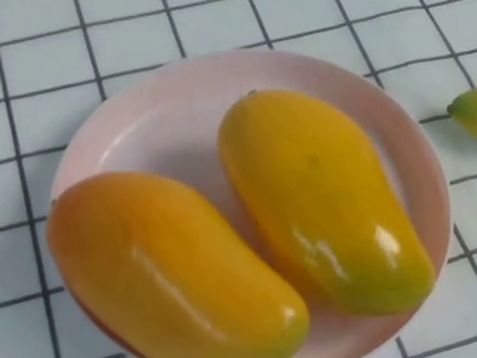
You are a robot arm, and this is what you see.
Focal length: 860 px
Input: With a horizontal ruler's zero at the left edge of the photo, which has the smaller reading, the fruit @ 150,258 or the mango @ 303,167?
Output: The fruit
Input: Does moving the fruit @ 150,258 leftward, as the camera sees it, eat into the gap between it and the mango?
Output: No
